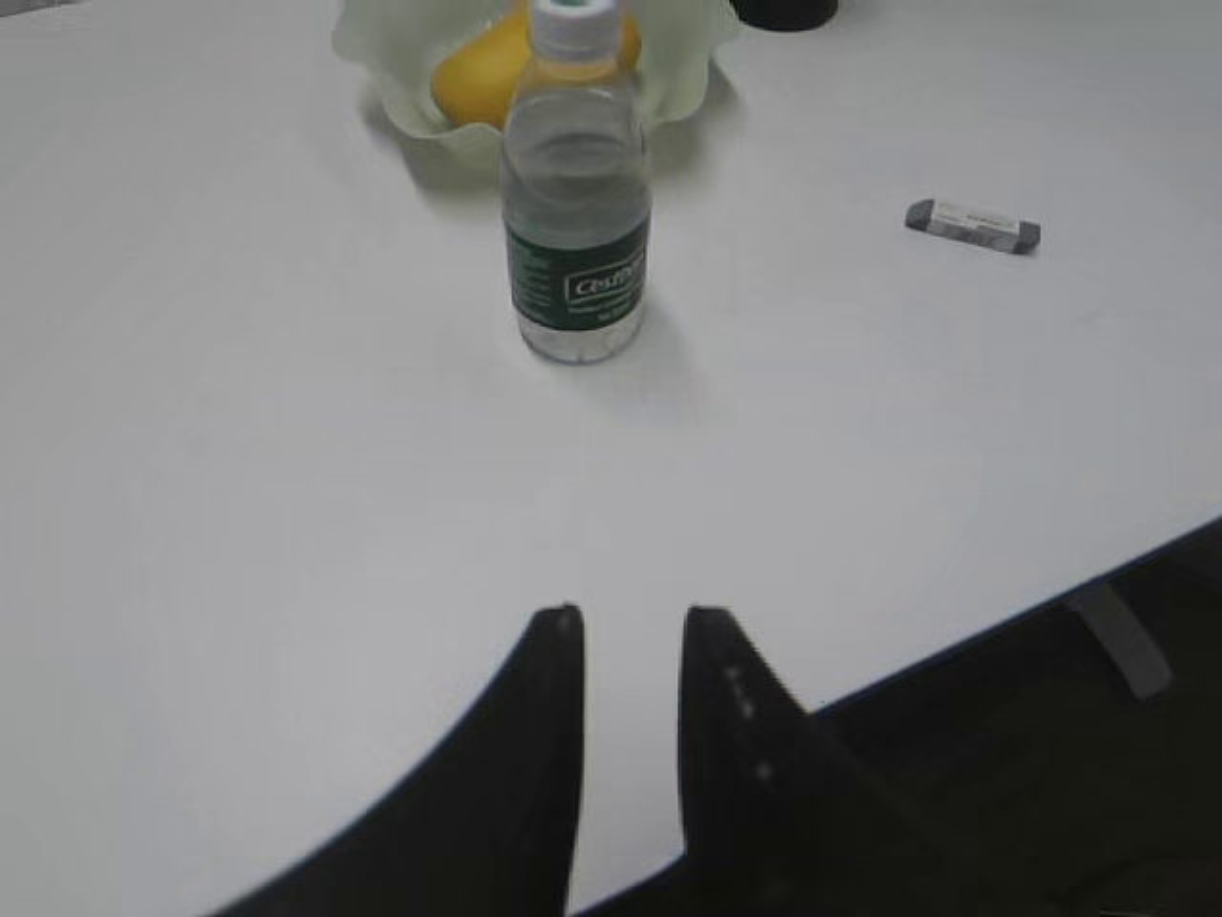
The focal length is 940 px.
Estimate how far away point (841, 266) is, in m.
0.477
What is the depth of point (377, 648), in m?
0.354
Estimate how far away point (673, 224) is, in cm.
49.0
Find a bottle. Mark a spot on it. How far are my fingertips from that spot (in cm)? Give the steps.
Where the fingertips would meet: pixel (632, 702), depth ≈ 12.0 cm
Bottle: pixel (575, 167), depth ≈ 34.4 cm
Ahead = object depth - fingertip depth = 34.4 - 12.0 = 22.4 cm
Right of the fingertips ≈ -1.6 cm
Down from the fingertips ≈ -13.0 cm
Straight-line distance = √(ahead² + right² + down²) = √(22.4² + (-1.6)² + (-13.0)²) = 25.9 cm
